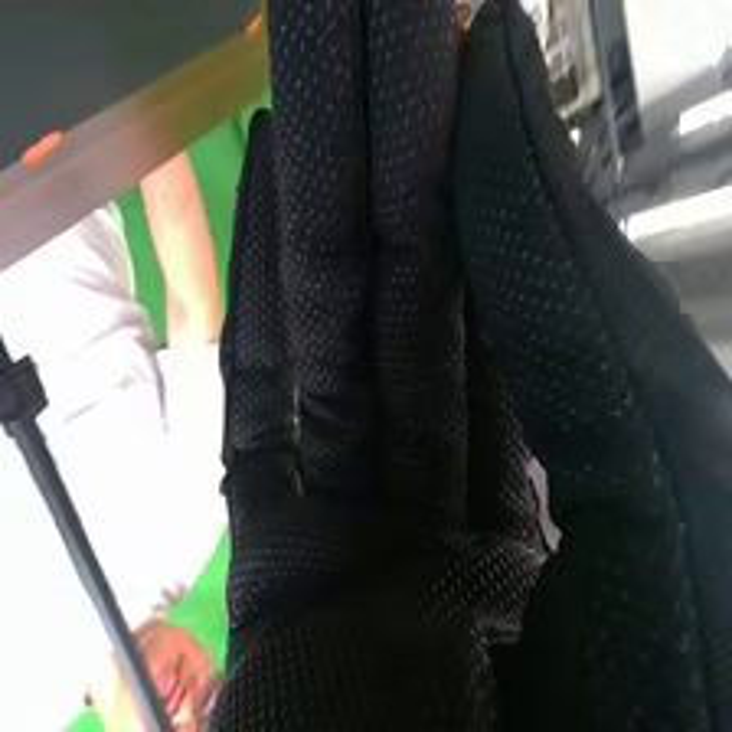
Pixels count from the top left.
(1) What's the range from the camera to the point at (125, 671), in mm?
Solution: About 390 millimetres.
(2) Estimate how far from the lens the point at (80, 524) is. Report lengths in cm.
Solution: 37.4 centimetres or so.
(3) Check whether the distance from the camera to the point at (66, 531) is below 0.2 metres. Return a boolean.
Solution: false
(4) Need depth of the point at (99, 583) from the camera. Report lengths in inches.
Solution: I'd say 14.8 inches.
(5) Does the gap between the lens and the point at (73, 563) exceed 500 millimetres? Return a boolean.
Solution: false
